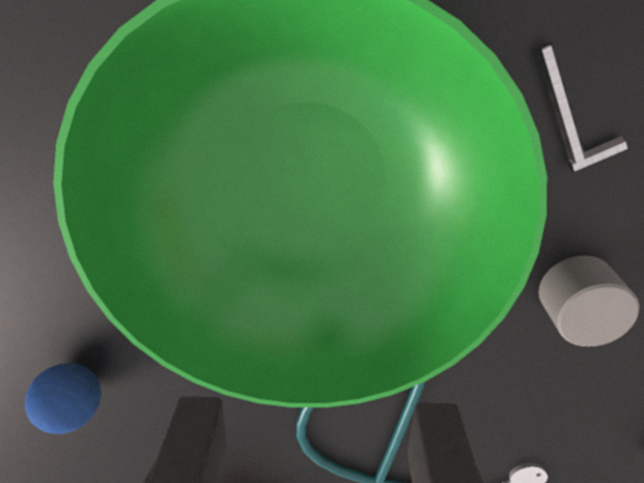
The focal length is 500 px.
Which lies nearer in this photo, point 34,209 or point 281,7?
point 281,7

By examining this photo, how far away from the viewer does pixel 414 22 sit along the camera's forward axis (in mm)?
181

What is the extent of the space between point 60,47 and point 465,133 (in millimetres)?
192

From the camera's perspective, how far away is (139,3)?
0.224 metres

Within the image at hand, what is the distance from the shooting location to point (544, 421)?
1.138 feet

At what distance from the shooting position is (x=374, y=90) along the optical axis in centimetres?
23.1

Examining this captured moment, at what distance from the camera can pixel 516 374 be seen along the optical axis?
326 mm

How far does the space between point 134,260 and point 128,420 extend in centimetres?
17.2

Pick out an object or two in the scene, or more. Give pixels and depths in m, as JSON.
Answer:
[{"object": "hex key", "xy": [567, 116], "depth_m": 0.236}, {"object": "bowl", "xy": [300, 190], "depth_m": 0.262}, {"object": "cylinder", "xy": [588, 301], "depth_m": 0.259}, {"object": "ball", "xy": [62, 398], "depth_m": 0.299}]

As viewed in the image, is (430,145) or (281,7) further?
(430,145)

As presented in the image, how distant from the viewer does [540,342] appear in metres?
0.313

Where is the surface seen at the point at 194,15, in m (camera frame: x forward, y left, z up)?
(0.183, 0.047, 0.083)

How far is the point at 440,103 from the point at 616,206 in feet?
0.405

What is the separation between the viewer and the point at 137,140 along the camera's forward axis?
22.5 cm

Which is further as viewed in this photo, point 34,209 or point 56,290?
point 56,290

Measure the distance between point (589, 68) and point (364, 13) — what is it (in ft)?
0.385

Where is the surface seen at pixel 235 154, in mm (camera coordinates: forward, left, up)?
(253, 44, 44)

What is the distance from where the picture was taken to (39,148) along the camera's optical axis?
0.850 feet
